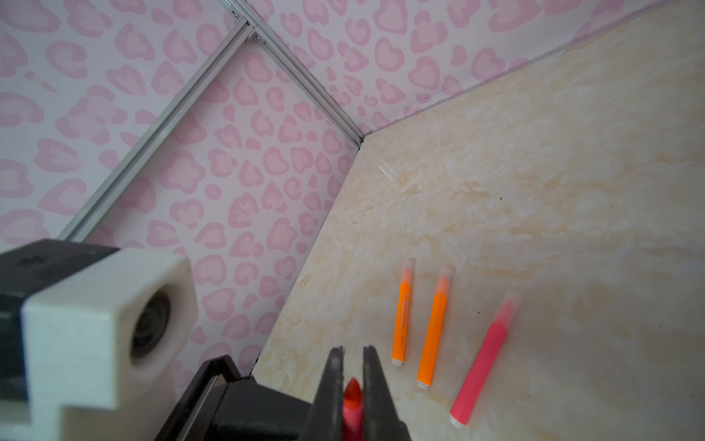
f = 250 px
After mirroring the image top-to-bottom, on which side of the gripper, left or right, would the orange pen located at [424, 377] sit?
Right

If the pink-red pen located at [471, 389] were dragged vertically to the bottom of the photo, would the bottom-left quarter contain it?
No

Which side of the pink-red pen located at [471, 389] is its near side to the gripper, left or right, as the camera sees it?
Left

